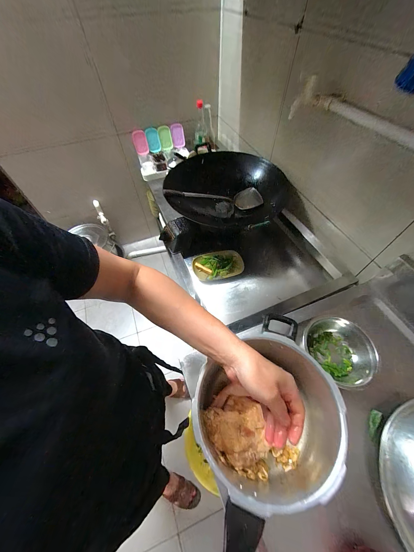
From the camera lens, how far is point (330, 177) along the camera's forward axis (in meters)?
0.820

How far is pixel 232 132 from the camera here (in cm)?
130.7

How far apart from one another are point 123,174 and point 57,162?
0.458 metres

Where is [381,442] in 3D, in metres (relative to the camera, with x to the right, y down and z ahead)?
(0.357, 0.342, 0.429)

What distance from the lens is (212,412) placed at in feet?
1.340

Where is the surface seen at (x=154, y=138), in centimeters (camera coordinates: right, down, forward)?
(-30.9, -81.7, 124.1)

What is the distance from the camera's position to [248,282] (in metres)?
0.804

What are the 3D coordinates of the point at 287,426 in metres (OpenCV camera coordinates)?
(0.108, 0.202, 0.281)

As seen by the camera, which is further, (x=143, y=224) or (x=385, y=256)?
(x=143, y=224)

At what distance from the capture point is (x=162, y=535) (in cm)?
90.0

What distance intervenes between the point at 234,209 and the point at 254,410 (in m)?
0.729

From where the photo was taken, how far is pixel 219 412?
0.410 meters

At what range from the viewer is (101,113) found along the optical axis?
119.3 centimetres

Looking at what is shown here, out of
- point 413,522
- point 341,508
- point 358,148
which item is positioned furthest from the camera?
point 358,148

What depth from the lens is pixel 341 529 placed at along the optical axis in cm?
39.8

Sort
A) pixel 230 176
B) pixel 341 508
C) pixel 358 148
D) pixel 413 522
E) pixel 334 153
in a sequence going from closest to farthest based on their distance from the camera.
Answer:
pixel 413 522, pixel 341 508, pixel 358 148, pixel 334 153, pixel 230 176

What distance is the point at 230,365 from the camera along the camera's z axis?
28.7 centimetres

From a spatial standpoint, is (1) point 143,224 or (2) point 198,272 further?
(1) point 143,224

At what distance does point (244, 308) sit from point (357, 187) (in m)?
0.614

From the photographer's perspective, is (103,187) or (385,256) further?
(103,187)

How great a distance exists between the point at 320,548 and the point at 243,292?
1.951 ft

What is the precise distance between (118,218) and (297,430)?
181.8 centimetres
